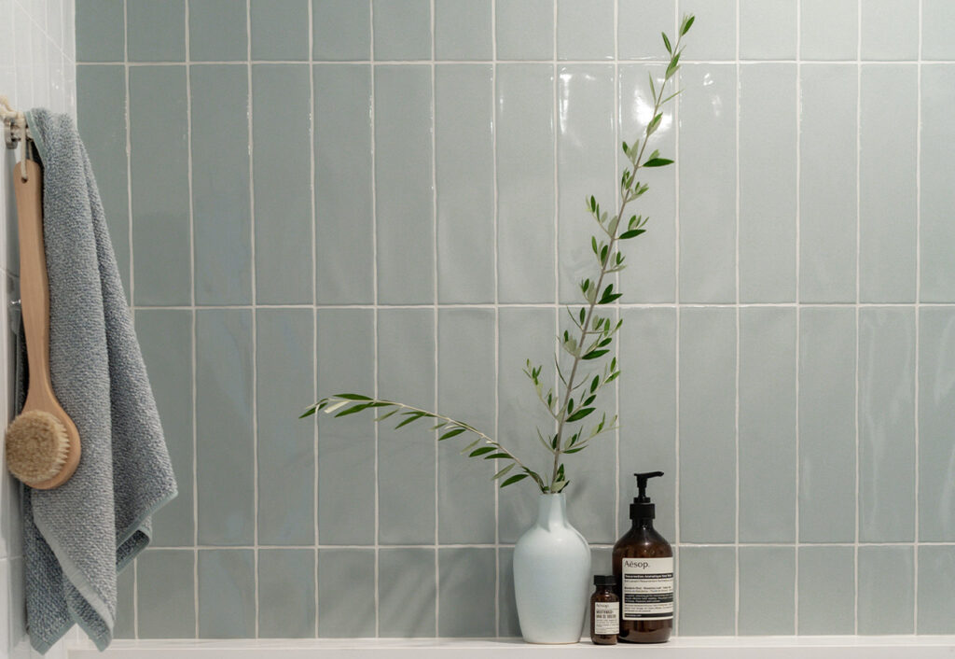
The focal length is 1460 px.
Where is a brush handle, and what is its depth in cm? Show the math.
Location: (34, 278)
Opposite edges: (27, 161), (40, 404)
Size in pixels = √((40 − 27)² + (404 − 161)²) = 243 px
Physical size ≈ 27.1 cm
Depth = focal length × physical size ÷ size in pixels = 1460 × 27.1 ÷ 243 = 162.8 cm
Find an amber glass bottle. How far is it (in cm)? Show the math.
Location: (643, 575)
Opposite edges: (642, 473), (645, 642)
Size in pixels = √((645 − 642)² + (642 − 473)²) = 169 px
Physical size ≈ 21.4 cm
Depth = focal length × physical size ÷ size in pixels = 1460 × 21.4 ÷ 169 = 184.9 cm
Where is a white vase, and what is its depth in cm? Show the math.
Location: (552, 577)
Opposite edges: (552, 495), (552, 642)
Size in pixels = 642 − 495 = 147 px
Physical size ≈ 18.7 cm
Depth = focal length × physical size ÷ size in pixels = 1460 × 18.7 ÷ 147 = 185.7 cm
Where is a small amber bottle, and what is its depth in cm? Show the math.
Location: (604, 611)
Opposite edges: (604, 575), (604, 645)
Size in pixels = 645 − 575 = 70 px
Physical size ≈ 8.9 cm
Depth = focal length × physical size ÷ size in pixels = 1460 × 8.9 ÷ 70 = 185.6 cm
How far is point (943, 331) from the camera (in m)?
1.951
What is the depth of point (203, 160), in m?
1.943
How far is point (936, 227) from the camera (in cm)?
195.5
